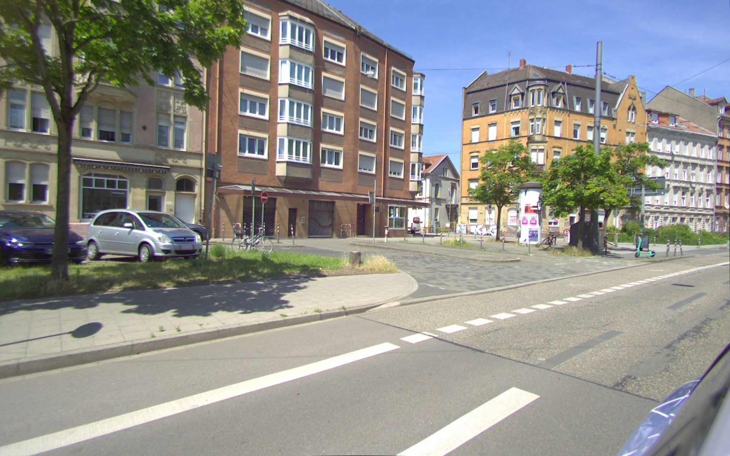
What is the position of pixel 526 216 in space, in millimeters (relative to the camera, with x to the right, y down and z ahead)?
(10775, -474, 24385)

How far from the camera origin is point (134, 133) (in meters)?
21.7

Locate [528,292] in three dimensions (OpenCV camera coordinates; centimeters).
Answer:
(394, 154, 885)

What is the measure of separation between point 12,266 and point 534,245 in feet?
80.2

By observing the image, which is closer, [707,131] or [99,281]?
[99,281]

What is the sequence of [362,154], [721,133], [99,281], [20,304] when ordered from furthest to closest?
[721,133], [362,154], [99,281], [20,304]

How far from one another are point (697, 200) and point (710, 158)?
6.37 meters

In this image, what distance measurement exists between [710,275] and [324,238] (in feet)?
67.3

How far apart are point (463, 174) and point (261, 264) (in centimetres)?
4394

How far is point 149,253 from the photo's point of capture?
10.7 m

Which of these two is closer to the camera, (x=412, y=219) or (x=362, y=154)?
(x=362, y=154)

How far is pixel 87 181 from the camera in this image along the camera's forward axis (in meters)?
24.9

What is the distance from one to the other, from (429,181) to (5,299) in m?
51.1

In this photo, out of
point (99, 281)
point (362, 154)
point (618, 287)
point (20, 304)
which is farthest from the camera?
point (362, 154)

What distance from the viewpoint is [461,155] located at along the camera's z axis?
166 ft

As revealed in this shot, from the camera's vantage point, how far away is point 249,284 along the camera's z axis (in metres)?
7.88

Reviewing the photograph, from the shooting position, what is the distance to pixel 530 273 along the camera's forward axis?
40.5 feet

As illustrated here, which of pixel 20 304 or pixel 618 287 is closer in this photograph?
pixel 20 304

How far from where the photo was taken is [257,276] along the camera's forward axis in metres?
8.99

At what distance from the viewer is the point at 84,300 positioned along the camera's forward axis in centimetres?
607

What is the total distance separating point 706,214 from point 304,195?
199 ft

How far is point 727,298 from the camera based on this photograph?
8.15m

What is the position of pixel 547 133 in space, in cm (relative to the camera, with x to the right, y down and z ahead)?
(2189, -1016, 4409)
